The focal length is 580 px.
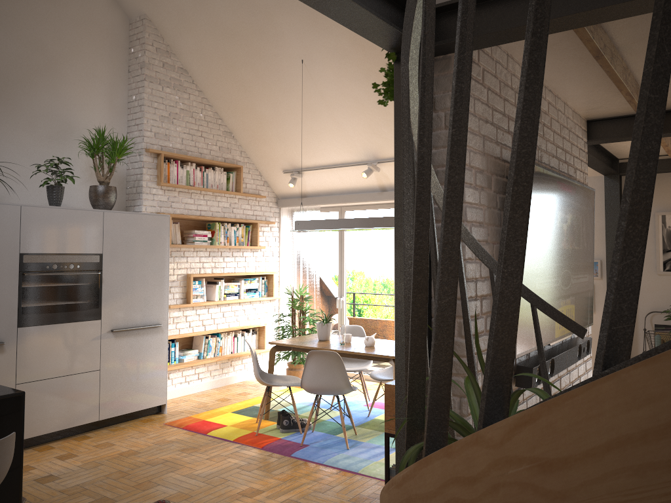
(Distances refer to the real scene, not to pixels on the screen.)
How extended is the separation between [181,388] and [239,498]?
2.99 m

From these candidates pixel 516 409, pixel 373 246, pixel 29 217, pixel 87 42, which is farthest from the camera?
pixel 373 246

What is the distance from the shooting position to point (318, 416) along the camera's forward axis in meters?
5.65

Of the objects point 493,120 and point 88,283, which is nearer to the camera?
point 493,120

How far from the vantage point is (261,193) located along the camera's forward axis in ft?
25.5

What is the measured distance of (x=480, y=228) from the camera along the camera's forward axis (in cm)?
228

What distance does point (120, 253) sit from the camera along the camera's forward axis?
214 inches

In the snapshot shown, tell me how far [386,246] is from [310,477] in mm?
3648

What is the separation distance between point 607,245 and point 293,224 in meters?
3.98

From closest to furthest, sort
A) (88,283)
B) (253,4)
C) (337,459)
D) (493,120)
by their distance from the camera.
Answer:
(493,120), (337,459), (88,283), (253,4)

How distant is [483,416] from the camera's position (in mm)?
912

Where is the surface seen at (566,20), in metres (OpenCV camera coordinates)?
(0.76, -0.68, 1.91)

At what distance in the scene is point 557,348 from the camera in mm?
2988

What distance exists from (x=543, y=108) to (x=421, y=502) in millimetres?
2527

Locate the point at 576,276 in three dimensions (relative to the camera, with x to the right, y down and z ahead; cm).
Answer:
(133, 27, 321)

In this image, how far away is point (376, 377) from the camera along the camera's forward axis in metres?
5.52

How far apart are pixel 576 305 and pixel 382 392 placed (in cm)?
390

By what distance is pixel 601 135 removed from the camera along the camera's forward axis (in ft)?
12.8

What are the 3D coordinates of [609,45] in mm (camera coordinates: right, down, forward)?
(1140, -754, 2413)

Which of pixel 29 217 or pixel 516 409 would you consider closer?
pixel 516 409

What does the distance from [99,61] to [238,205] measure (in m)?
2.32

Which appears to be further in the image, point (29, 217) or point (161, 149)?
point (161, 149)

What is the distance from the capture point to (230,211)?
7.30 m
